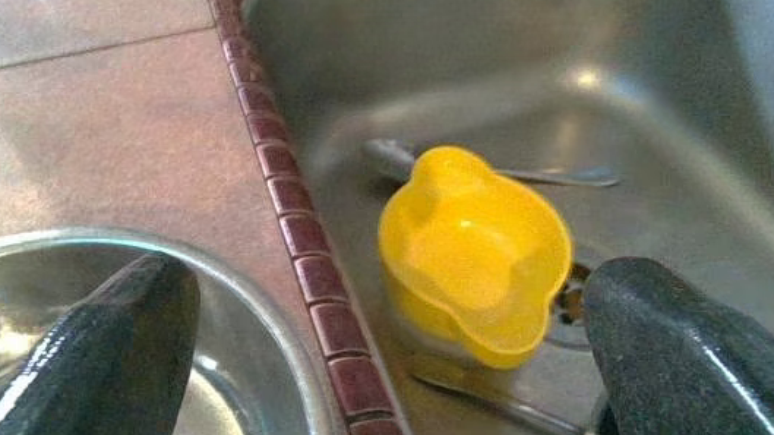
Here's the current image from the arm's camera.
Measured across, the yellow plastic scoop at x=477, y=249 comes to 105 millimeters.
